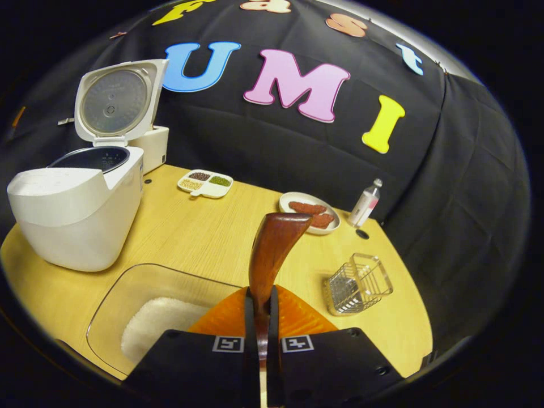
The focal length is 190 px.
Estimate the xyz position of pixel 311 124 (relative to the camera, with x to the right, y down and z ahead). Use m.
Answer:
(0.156, -0.342, 0.621)

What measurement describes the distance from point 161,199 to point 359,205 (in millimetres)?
602

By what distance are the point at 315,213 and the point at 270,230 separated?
472mm

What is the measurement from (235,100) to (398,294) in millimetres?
859

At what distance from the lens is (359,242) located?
19.26 inches

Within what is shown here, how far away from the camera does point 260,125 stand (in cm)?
61.7

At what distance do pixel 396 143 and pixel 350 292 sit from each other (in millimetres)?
793

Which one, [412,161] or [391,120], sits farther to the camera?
[412,161]

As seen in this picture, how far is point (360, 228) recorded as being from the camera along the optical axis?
57.0 cm

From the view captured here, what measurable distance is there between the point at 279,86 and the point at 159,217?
62.7 cm

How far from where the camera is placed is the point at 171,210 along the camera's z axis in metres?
0.40

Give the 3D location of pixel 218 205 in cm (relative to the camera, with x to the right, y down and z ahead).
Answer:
(-14.3, 0.4, 47.2)

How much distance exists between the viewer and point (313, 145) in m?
0.67

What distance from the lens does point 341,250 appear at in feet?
1.43

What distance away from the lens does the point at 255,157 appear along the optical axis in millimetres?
685

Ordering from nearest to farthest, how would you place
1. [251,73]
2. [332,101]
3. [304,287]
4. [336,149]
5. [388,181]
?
[304,287] < [251,73] < [332,101] < [336,149] < [388,181]

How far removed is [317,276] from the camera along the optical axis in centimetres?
33.3

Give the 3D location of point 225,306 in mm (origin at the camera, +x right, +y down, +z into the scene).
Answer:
(-29, 76, 98)

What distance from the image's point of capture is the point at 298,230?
0.10 metres

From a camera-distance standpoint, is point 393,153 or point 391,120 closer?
point 391,120

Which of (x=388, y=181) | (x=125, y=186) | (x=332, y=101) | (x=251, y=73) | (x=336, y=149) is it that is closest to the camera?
(x=125, y=186)

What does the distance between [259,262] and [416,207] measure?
979 millimetres

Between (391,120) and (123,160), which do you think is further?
(391,120)
